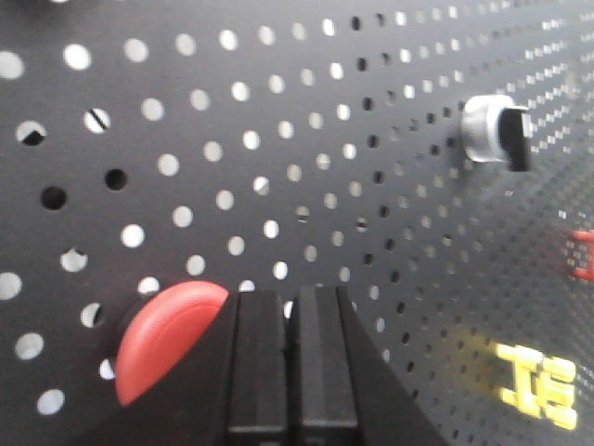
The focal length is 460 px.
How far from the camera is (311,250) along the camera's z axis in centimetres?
18.7

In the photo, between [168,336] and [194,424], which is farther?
[168,336]

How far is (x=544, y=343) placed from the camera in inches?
14.25

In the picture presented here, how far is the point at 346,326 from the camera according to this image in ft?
0.310

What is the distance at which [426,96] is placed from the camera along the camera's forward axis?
236 mm

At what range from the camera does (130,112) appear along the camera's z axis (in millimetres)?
137

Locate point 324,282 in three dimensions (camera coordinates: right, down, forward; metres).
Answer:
(0.016, 0.033, 0.193)

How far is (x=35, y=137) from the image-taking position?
116 millimetres

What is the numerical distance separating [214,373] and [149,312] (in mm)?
63

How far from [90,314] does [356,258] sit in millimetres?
113

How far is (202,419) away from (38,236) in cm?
8.3

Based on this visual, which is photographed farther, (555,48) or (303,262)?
(555,48)

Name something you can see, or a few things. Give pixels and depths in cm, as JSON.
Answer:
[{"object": "red button", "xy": [167, 334], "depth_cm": 13.6}]

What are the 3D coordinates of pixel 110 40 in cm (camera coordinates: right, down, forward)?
(-5.0, -4.7, 13.3)

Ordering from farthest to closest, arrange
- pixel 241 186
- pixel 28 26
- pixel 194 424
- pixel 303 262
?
1. pixel 303 262
2. pixel 241 186
3. pixel 28 26
4. pixel 194 424

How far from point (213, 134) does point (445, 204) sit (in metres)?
0.151

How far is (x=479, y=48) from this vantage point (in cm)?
26.4

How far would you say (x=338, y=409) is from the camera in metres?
0.072
